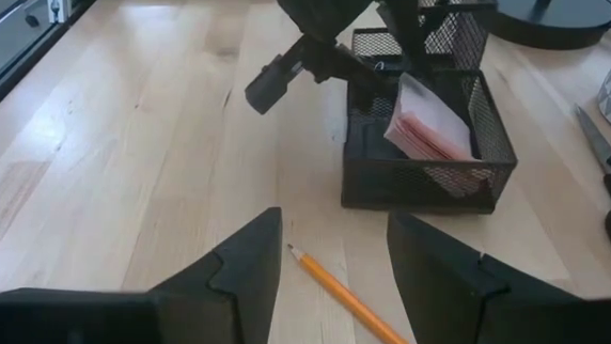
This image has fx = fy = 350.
**Question:** Please compute the straight-line distance between the spot at (x=65, y=114) and the orange pencil @ (x=349, y=300). [inches]
**Answer:** 12.7 inches

**Question:** Estimate how far from the lens the orange pencil @ (x=349, y=300) is. [inches]
**Answer:** 8.0 inches

**Question:** How far is it from the spot at (x=569, y=228) over to the spot at (x=573, y=131) in inches?
**Answer:** 4.5 inches

